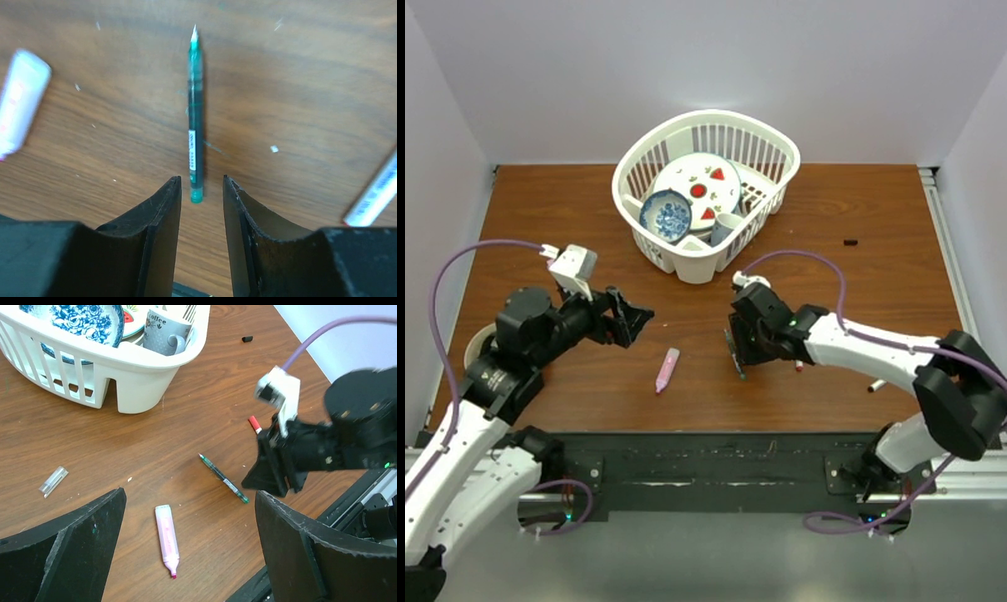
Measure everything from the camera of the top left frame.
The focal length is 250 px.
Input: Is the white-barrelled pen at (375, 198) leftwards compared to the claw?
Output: no
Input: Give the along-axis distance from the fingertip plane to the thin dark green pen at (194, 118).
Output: Approximately 4.3 cm.
